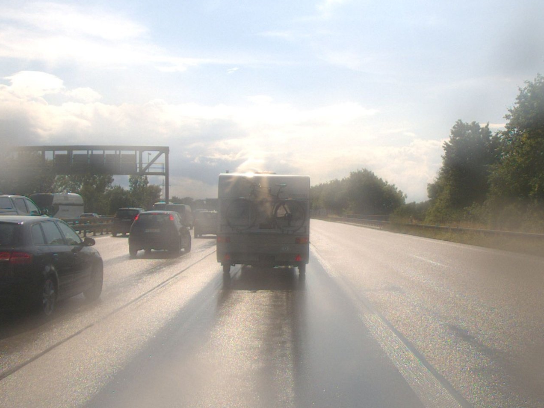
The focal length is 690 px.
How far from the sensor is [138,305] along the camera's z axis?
37.7ft

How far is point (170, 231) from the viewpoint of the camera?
22.9 meters

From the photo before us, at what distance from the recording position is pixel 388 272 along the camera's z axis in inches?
705

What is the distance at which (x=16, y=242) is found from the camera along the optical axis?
8911mm

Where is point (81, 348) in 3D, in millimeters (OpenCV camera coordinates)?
(-2106, 1529, 7734)

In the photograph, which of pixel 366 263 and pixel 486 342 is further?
pixel 366 263

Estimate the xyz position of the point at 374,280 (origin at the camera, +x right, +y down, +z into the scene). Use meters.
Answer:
(2.34, 1.67, 15.66)

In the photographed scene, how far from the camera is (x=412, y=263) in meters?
21.0

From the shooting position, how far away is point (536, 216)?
35933mm

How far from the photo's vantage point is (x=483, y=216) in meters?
47.2

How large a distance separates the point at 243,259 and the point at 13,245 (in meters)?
7.43

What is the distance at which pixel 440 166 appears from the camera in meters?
57.3

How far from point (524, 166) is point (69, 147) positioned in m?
49.8

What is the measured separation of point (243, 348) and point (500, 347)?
2.91 m

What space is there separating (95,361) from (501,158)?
46245mm

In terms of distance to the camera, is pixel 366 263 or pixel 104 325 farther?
pixel 366 263

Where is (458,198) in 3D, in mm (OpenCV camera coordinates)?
(14930, -432, 54867)

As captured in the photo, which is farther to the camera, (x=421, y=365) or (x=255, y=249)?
(x=255, y=249)

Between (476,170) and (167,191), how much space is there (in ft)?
112

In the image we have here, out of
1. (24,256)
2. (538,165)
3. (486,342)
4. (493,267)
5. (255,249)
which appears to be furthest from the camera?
(538,165)

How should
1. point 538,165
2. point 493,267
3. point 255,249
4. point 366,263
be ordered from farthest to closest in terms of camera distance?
point 538,165, point 366,263, point 493,267, point 255,249

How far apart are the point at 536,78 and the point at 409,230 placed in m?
22.3

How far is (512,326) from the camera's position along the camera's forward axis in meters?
9.42
